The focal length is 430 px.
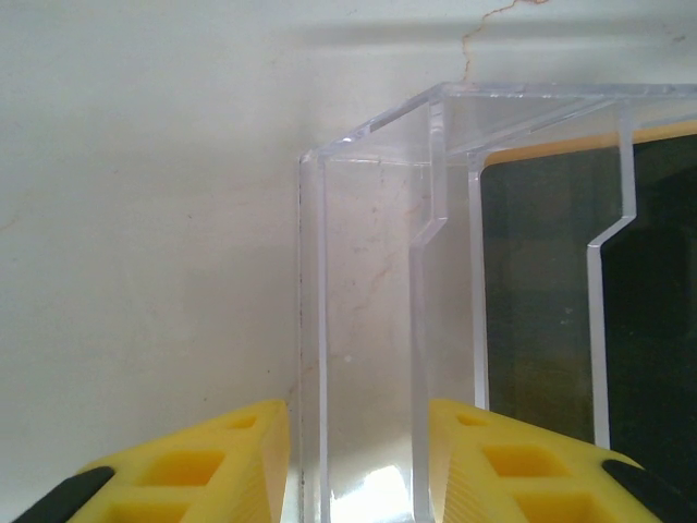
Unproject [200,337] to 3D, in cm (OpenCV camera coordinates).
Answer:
(-3.6, 1.8, 10.3)

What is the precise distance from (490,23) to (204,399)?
0.132 meters

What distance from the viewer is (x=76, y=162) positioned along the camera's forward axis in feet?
0.326

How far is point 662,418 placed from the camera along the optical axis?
8.8 centimetres

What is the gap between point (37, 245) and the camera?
0.096 metres

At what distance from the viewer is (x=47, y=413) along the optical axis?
0.095m

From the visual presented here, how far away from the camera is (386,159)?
0.382 ft

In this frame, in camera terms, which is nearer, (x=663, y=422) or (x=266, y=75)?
(x=663, y=422)

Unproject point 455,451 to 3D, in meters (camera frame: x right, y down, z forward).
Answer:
(0.017, 0.030, 0.068)

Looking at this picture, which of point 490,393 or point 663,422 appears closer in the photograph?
point 663,422

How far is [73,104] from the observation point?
0.327 feet

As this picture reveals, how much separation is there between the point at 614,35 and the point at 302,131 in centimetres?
10.8

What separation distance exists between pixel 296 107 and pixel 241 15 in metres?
0.027

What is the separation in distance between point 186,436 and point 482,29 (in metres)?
0.131

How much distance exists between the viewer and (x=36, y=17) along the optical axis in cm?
9.9

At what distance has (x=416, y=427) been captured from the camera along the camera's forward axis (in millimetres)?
114
